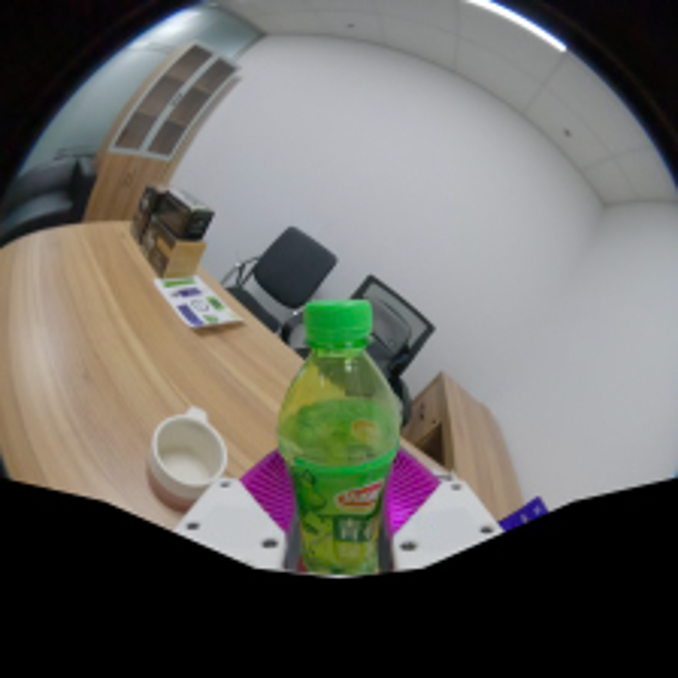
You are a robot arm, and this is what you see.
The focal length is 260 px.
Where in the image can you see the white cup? (189, 455)
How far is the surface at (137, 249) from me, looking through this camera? 0.47 m
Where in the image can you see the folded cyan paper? The camera can't see the folded cyan paper from here.
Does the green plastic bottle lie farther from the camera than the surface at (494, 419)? No
